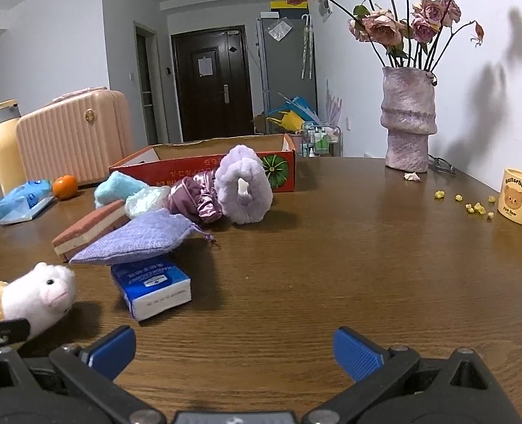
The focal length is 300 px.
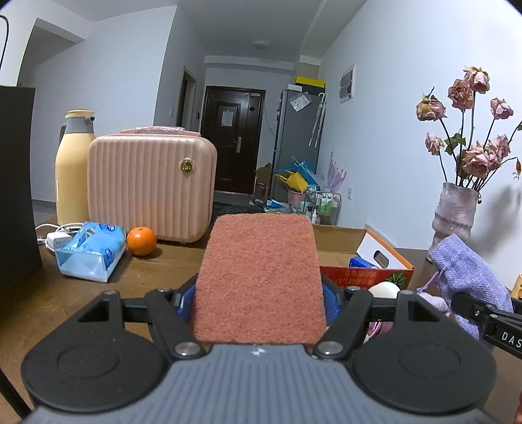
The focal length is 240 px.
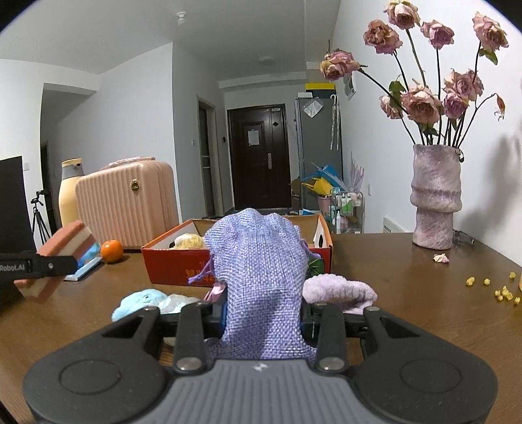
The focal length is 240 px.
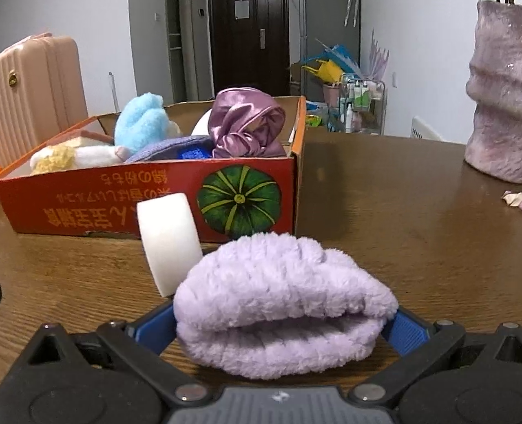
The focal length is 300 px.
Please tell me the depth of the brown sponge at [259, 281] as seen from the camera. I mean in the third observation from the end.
0.12m
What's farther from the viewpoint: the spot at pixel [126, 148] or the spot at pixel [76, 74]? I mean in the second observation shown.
The spot at pixel [76, 74]
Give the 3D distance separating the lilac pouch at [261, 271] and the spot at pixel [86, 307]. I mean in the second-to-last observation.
0.39m
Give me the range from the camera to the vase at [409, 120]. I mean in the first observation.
0.59m
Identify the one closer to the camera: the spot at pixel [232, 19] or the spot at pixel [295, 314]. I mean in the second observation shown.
The spot at pixel [295, 314]
